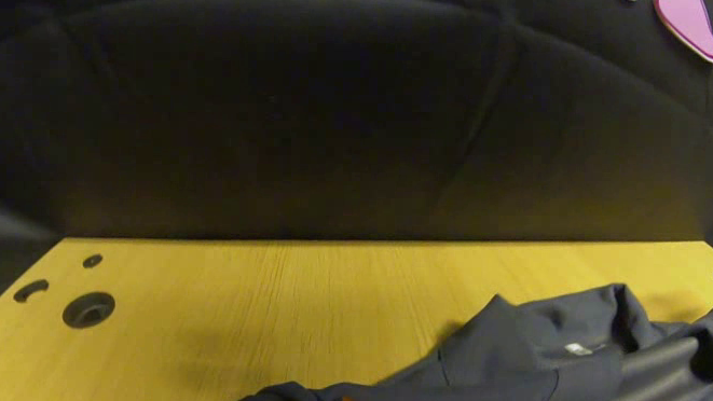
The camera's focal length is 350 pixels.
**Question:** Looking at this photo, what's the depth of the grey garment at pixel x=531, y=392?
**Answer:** ~16.0 centimetres.

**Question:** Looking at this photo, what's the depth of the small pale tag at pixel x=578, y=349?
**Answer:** ~20.9 centimetres.

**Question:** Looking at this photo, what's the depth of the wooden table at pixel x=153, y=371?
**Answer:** ~17.0 centimetres.

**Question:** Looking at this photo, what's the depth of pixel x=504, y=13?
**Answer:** ~19.9 centimetres.

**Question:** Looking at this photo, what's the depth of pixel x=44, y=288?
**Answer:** ~22.6 centimetres.

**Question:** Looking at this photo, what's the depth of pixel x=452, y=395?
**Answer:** ~16.0 centimetres.

